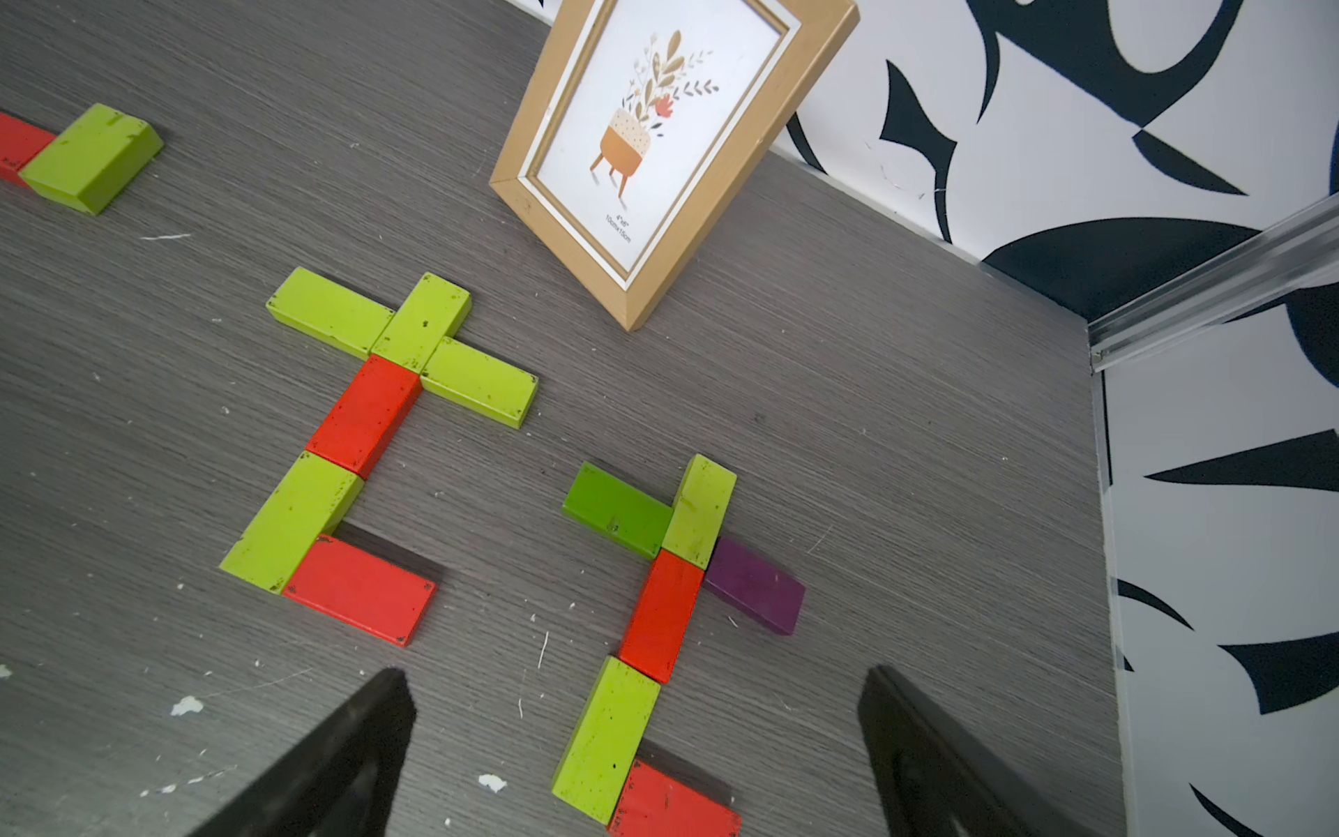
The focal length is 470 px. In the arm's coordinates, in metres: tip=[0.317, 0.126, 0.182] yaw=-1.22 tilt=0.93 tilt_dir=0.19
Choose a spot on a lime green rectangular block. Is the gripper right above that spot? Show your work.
Lime green rectangular block: pixel (602, 748)
Where the gripper would land: (578, 672)
Gap right in the picture ≈ 0.012 m
Gap up in the picture ≈ -0.030 m
Picture right, in the arm's axes = (cos(yaw), sin(yaw)) = (cos(-1.22), sin(-1.22)) = (0.344, -0.939)
Picture up, in the arm's axes = (-sin(yaw), cos(yaw)) = (0.939, 0.344)
Move = gap right * picture right + gap up * picture up = 0.012 * (0.344, -0.939) + (-0.030) * (0.939, 0.344) = (-0.024, -0.022) m
Goal = tip + move = (0.317, 0.126) + (-0.024, -0.022) = (0.293, 0.104) m
Distance to move = sqrt((-0.024)^2 + (-0.022)^2) = 0.033 m
Lined up (within 0.02 m)? 0.033 >= 0.02, so no
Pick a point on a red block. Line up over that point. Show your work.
Red block: pixel (351, 585)
Where the gripper would land: (578, 672)
Gap right in the picture ≈ -0.112 m
Gap up in the picture ≈ 0.035 m
Picture right, in the arm's axes = (cos(yaw), sin(yaw)) = (cos(-1.22), sin(-1.22)) = (0.344, -0.939)
Picture up, in the arm's axes = (-sin(yaw), cos(yaw)) = (0.939, 0.344)
Move = gap right * picture right + gap up * picture up = -0.112 * (0.344, -0.939) + 0.035 * (0.939, 0.344) = (-0.006, 0.117) m
Goal = tip + move = (0.317, 0.126) + (-0.006, 0.117) = (0.311, 0.243) m
Distance to move = sqrt((-0.006)^2 + 0.117^2) = 0.117 m
Already lined up (within 0.02 m)? 0.117 >= 0.02, so no
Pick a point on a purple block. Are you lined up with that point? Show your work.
Purple block: pixel (741, 579)
Where the gripper would land: (578, 672)
Gap right in the picture ≈ 0.089 m
Gap up in the picture ≈ 0.045 m
Picture right, in the arm's axes = (cos(yaw), sin(yaw)) = (cos(-1.22), sin(-1.22)) = (0.344, -0.939)
Picture up, in the arm's axes = (-sin(yaw), cos(yaw)) = (0.939, 0.344)
Move = gap right * picture right + gap up * picture up = 0.089 * (0.344, -0.939) + 0.045 * (0.939, 0.344) = (0.073, -0.068) m
Goal = tip + move = (0.317, 0.126) + (0.073, -0.068) = (0.390, 0.058) m
Distance to move = sqrt(0.073^2 + (-0.068)^2) = 0.100 m
Lined up (within 0.02 m)? 0.100 >= 0.02, so no
